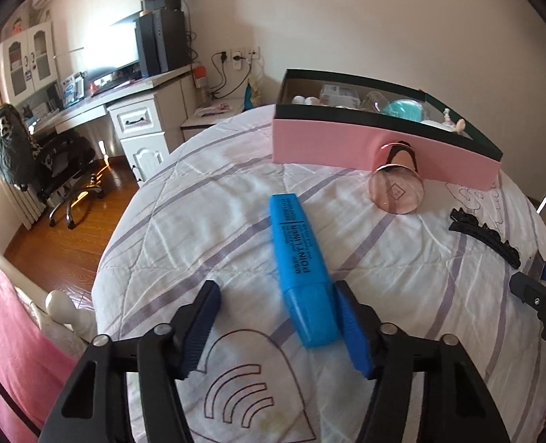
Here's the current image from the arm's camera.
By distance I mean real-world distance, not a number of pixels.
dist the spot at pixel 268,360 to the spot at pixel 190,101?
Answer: 1300 mm.
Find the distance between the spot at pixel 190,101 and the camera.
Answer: 1063 mm.
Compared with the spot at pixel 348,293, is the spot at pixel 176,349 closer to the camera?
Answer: Yes.
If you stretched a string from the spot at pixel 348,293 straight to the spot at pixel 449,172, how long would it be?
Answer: 202 mm.
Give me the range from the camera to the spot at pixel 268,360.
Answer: 91 mm.
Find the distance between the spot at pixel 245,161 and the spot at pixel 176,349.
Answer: 177 mm.
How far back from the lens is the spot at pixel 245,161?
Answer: 208 mm.
